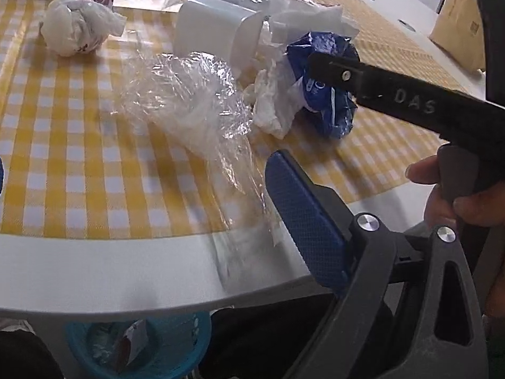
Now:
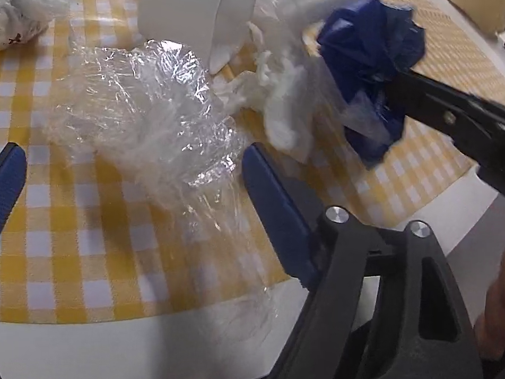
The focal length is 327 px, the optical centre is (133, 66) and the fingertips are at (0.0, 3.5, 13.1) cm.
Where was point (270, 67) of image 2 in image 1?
[268, 80]
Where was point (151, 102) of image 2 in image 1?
[196, 88]
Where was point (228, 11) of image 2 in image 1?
[240, 40]
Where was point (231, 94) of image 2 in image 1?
[241, 97]
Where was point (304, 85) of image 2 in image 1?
[294, 91]
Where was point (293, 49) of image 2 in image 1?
[285, 69]
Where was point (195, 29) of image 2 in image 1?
[218, 50]
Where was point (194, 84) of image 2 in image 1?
[226, 76]
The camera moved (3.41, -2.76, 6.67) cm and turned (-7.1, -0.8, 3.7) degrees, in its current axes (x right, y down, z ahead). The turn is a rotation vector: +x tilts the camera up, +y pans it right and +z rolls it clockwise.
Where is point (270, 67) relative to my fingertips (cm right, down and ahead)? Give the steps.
Match in image 1: (268, 80)
Lens distortion: small
Without the rotation = (268, 80) rotated by (7.1, 0.8, -3.7) degrees = (273, 30)
Shift in y = 30 - 67 = -37 px
Pixels from centre = 30 - 66 = -36 px
Depth = (focal length × move down - pixels from centre × move ahead) / shift = (327 × (-2.76) - (-36) × 6.67) / (-37) = (-902.52 - (-240.12)) / (-37) = -662.4 / (-37) = 17.9 cm
Right of the camera ≈ 8.0 cm
Down from the camera ≈ 0.1 cm
From the fingertips = (right, down, depth) - fingertips = (8.0, 0.1, 17.9) - (0.0, 3.5, 13.1) = (8.0, -3.4, 4.8) cm
Is that point where the fingertips would close? no
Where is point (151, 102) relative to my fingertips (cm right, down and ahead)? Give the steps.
Match in image 1: (196, 88)
Lens distortion: small
Without the rotation = (196, 88) rotated by (7.1, 0.8, -3.7) degrees = (201, 43)
Shift in y = 43 - 102 = -59 px
Pixels from centre = 43 - 66 = -23 px
Depth = (focal length × move down - pixels from centre × move ahead) / shift = (327 × (-2.76) - (-23) × 6.67) / (-59) = (-902.52 - (-153.41)) / (-59) = -749.11 / (-59) = 12.7 cm
Right of the camera = (x - centre x) × depth / focal length = (151 - 133) × 12.7 / 327 = 0.7 cm
Down from the camera = (y - centre y) × depth / focal length = (102 - 66) × 12.7 / 327 = 1.4 cm
From the fingertips = (right, down, depth) - fingertips = (0.7, 1.4, 12.7) - (0.0, 3.5, 13.1) = (0.7, -2.1, -0.4) cm
Is that point where the fingertips would close? no
